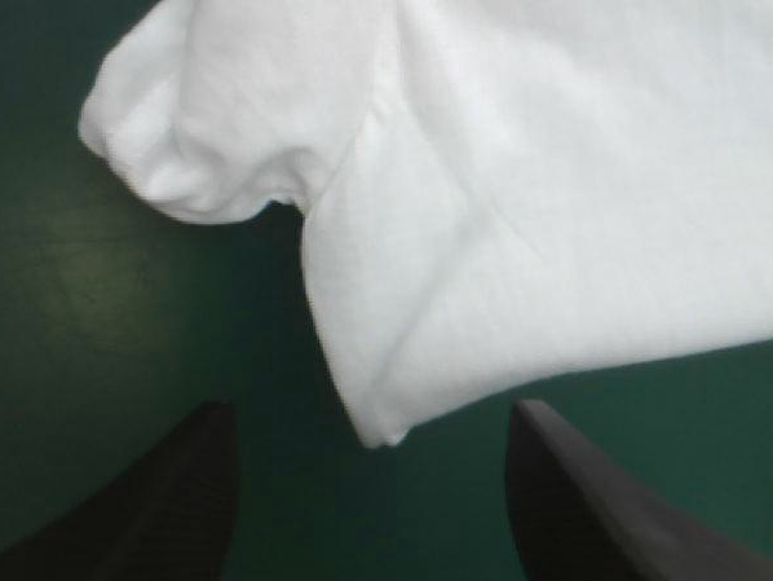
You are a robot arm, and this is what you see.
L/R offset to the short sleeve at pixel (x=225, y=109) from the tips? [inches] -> 1.2 inches to the left.
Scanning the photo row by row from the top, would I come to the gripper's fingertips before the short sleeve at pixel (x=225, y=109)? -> Nope.
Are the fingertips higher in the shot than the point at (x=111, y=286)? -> Nope.
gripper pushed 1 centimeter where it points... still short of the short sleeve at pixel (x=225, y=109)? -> Yep.
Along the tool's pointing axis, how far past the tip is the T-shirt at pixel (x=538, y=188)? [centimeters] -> 5.3 centimeters.
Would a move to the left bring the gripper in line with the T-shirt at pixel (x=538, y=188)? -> Nope.
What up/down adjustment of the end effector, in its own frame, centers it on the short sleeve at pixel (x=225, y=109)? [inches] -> 2.3 inches up.
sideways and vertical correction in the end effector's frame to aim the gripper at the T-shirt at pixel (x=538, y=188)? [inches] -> 1.6 inches to the right / 1.5 inches up.
